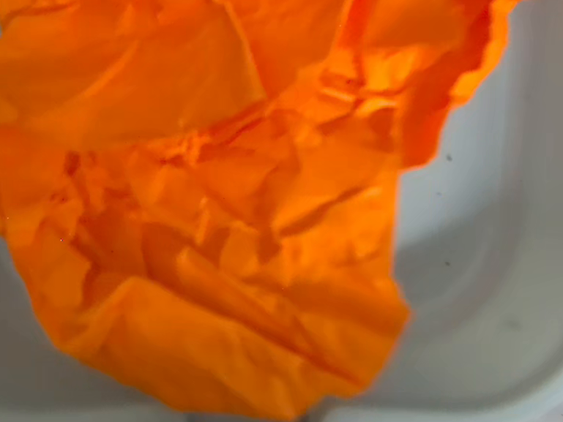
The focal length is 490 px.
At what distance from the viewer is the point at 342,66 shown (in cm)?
7.4

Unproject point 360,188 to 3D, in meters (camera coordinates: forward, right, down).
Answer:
(0.071, 0.011, -0.004)

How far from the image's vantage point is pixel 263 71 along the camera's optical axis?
7.0cm

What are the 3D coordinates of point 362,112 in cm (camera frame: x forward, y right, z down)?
(7.5, 1.2, -1.5)

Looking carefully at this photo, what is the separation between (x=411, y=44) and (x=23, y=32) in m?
0.061

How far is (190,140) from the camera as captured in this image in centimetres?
7.0

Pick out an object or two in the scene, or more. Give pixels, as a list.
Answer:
- large crumpled orange scrap (247, 31)
- pale blue dustpan (551, 221)

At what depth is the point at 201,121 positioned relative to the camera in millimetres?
64

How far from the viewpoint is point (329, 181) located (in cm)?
7.1

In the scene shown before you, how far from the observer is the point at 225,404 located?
0.070m

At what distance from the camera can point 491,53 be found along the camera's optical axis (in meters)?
0.076

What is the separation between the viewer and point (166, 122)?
6.5cm

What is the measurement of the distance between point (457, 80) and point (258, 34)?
0.104 feet

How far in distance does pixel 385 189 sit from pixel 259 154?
1.8 cm

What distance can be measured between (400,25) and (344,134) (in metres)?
0.018
